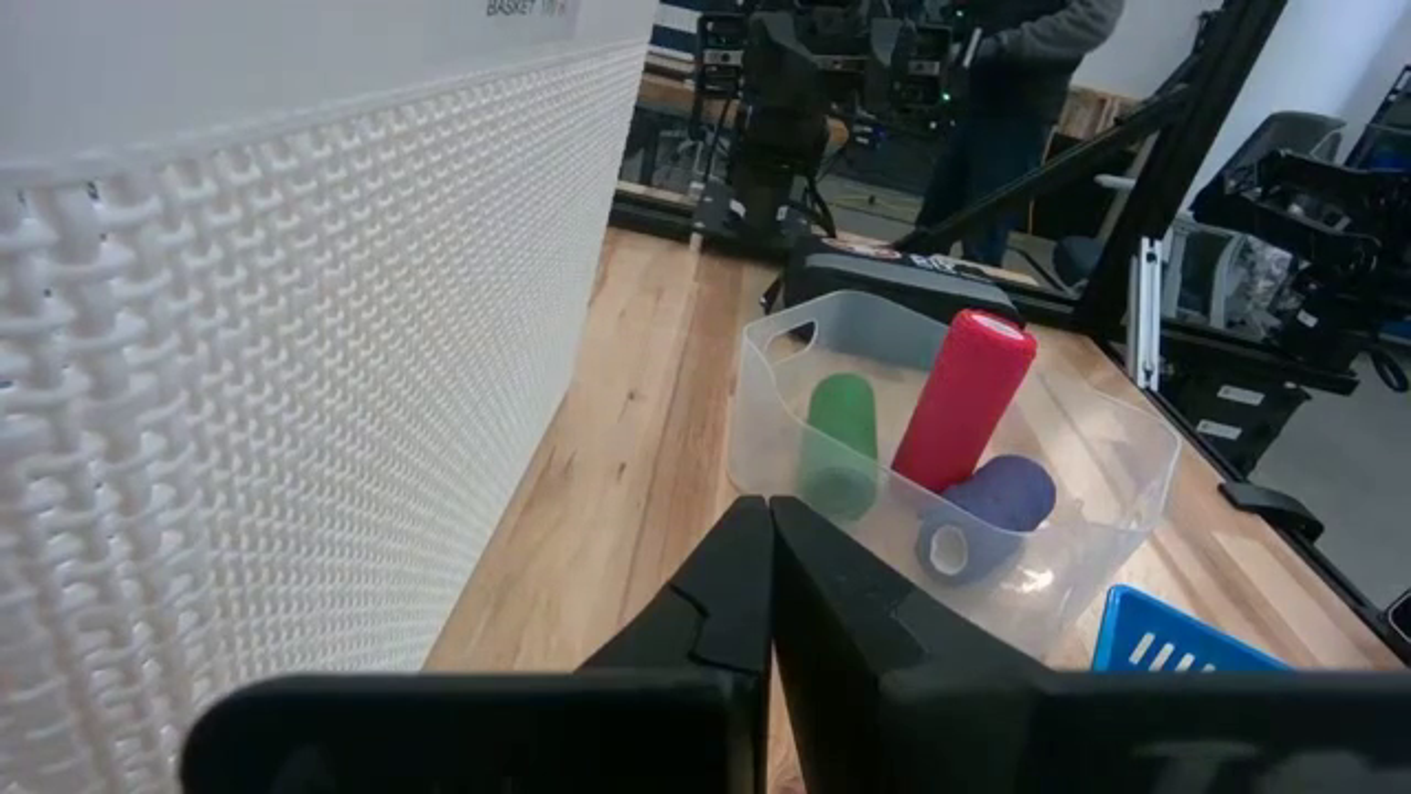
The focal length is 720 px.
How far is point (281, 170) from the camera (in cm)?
8.8
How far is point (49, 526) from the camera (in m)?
0.072
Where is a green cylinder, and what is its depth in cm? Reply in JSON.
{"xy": [834, 470], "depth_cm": 33.4}
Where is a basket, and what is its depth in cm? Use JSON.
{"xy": [1154, 640], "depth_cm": 27.5}
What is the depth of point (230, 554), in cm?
10.2
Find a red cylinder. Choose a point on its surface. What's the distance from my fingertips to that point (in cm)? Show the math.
Where the fingertips would meet: pixel (776, 529), depth ≈ 11.0 cm
Red cylinder: pixel (986, 353), depth ≈ 35.0 cm
Ahead = object depth − fingertip depth = 35.0 − 11.0 = 24.0 cm
Right of the fingertips ≈ 12.6 cm
Down from the fingertips ≈ -4.4 cm
Straight-line distance = √(ahead² + right² + down²) = √(24.0² + 12.6² + (-4.4)²) = 27.5 cm
